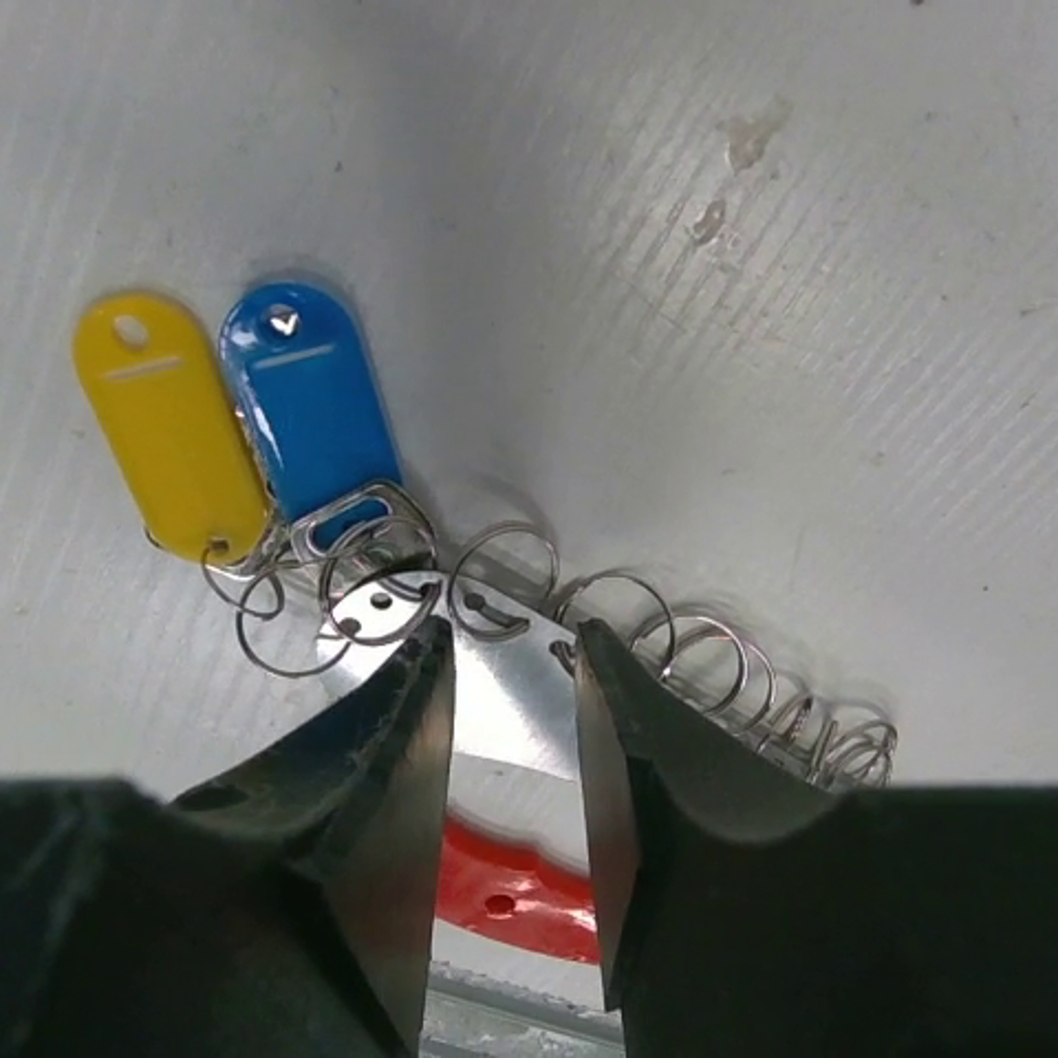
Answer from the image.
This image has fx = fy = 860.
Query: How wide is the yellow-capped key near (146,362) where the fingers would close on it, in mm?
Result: approximately 22 millimetres
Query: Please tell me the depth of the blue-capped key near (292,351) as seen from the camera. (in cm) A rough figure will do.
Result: approximately 14 centimetres
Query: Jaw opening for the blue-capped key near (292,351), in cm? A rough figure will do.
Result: approximately 2 centimetres
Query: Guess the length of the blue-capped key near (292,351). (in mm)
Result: approximately 37 millimetres
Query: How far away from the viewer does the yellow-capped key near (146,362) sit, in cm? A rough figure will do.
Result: approximately 14 centimetres
